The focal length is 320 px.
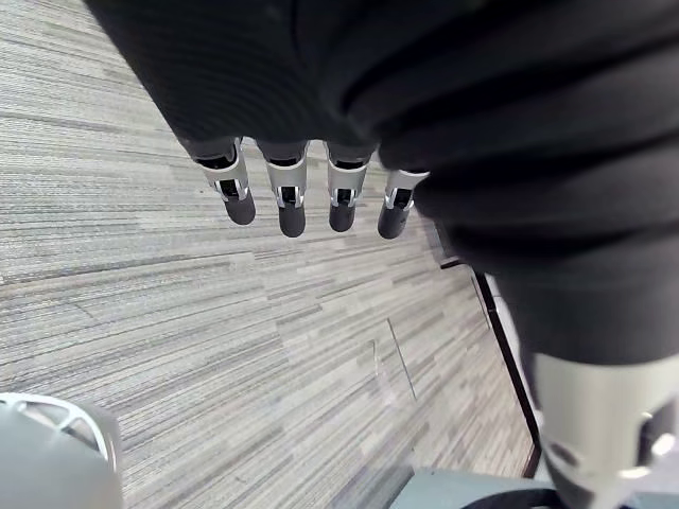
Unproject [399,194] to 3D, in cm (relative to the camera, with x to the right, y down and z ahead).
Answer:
(2.4, -3.4, 15.4)

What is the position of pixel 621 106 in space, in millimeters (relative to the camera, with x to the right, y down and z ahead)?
(31, -18, 37)

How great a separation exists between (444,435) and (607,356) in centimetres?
136.0

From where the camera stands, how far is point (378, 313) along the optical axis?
43.52 inches

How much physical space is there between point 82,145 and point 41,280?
0.259 metres

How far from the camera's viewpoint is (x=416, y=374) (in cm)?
118.9

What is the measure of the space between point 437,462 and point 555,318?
1.321 meters

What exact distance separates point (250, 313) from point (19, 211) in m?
0.433

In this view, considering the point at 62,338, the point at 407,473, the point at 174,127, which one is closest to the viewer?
the point at 174,127

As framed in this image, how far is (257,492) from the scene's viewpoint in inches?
26.37

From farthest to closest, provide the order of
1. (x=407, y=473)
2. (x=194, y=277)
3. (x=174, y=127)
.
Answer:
1. (x=407, y=473)
2. (x=194, y=277)
3. (x=174, y=127)

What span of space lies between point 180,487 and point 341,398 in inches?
16.44

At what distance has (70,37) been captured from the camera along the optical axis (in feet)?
2.046

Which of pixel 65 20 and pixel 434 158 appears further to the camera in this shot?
pixel 65 20

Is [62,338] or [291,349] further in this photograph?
[291,349]

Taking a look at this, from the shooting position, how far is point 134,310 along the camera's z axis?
0.591 meters

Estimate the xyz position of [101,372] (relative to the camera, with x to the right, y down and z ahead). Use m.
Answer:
(-0.415, 0.177, 0.539)

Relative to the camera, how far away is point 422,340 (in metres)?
1.280

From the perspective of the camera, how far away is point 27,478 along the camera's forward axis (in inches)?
7.35

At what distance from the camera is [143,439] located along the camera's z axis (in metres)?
0.557

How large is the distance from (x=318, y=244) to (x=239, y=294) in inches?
12.16

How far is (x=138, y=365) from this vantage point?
57.6cm
